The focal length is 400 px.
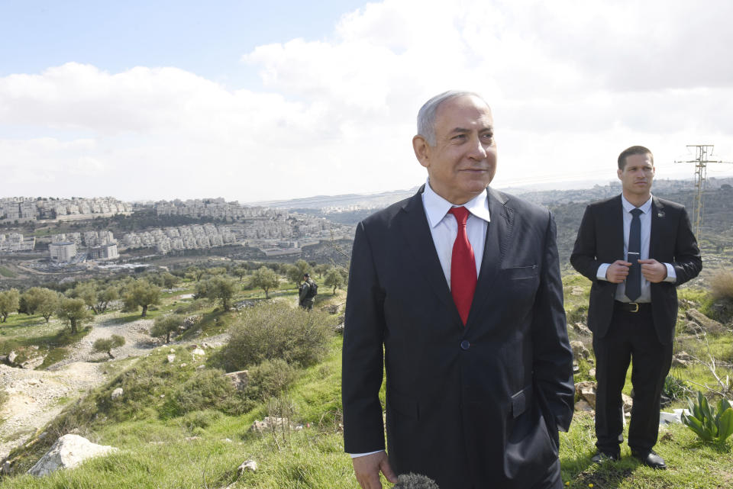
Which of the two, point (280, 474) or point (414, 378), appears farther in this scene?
point (280, 474)

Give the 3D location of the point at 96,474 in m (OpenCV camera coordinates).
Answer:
(-2.10, 1.78, 3.12)

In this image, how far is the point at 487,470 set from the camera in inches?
52.3

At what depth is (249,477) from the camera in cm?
294

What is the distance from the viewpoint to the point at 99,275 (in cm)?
7275

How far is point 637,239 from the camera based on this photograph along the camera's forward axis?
2.67 m

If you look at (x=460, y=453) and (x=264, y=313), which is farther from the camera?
(x=264, y=313)

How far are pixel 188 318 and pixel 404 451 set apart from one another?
90.0 ft

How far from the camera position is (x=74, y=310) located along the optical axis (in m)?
26.5

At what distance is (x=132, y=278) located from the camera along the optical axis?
182ft

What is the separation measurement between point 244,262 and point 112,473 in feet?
231

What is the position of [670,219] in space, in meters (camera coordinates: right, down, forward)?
(2.00, -0.17, 2.64)

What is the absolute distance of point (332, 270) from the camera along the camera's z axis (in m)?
26.5

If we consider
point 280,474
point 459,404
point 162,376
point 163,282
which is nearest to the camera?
point 459,404

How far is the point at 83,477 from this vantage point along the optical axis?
3.06m

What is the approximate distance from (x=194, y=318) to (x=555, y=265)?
27.7m

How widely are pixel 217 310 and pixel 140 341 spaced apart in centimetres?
522

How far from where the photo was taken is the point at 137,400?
28.6 ft

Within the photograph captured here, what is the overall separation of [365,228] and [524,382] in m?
0.80

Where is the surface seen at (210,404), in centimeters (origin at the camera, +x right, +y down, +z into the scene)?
(-293, 301, 753)

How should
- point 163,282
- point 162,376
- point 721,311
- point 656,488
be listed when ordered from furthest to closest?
point 163,282, point 162,376, point 721,311, point 656,488

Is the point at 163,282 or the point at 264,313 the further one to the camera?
the point at 163,282

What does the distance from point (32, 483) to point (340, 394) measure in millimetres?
3914
